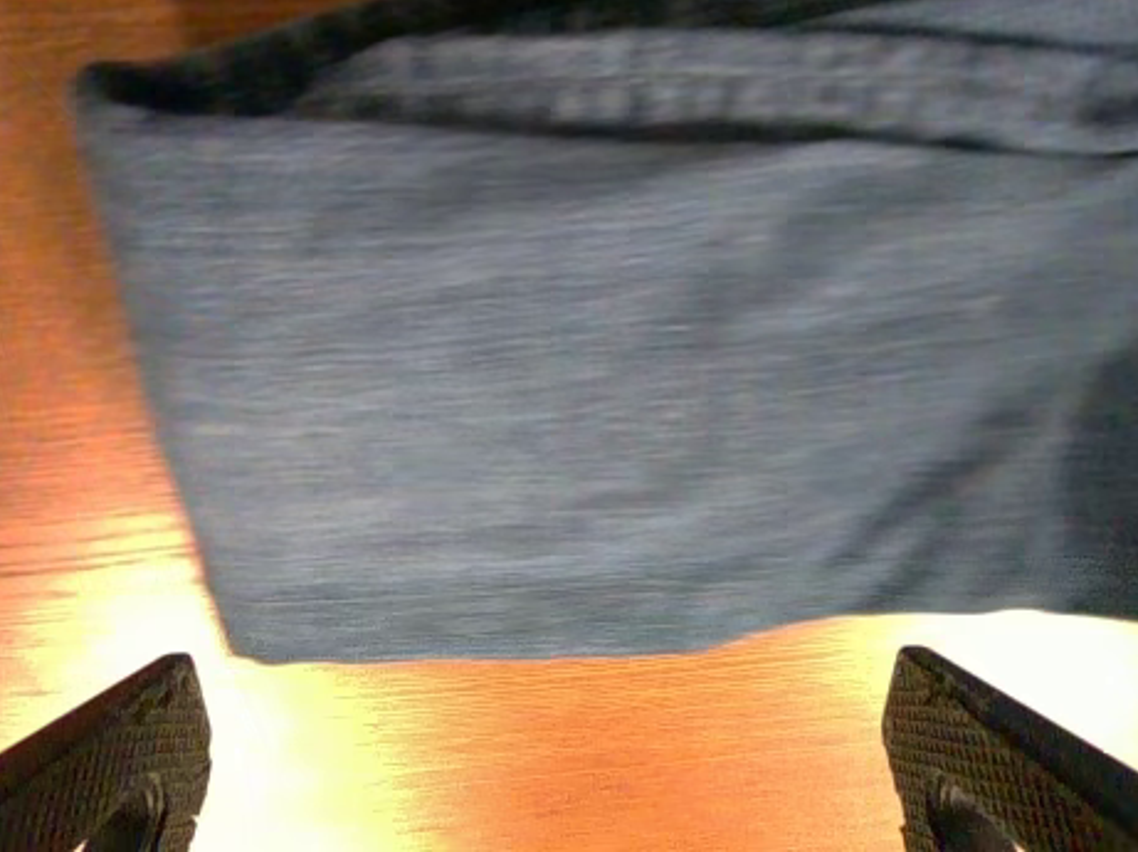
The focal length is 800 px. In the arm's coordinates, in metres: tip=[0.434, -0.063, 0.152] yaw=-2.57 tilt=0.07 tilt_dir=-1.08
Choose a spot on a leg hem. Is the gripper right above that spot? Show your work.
Leg hem: pixel (193, 361)
Spot straight below the gripper: (546, 343)
Error right in the picture ≈ -0.095 m
Error up in the picture ≈ -0.003 m
Picture right, in the arm's axes = (cos(yaw), sin(yaw)) = (cos(-2.57), sin(-2.57)) = (-0.841, -0.541)
Picture up, in the arm's axes = (-sin(yaw), cos(yaw)) = (0.541, -0.841)
Move = error right × picture right + error up × picture up = -0.095 × (-0.841, -0.541) + (-0.003) × (0.541, -0.841) = (0.078, 0.054) m
Target = tip + move = (0.434, -0.063) + (0.078, 0.054) = (0.512, -0.009) m
Length of the move = √(0.078² + 0.054²) = 0.095 m
Lined up (within 0.02 m)? 0.095 ≥ 0.02, so no
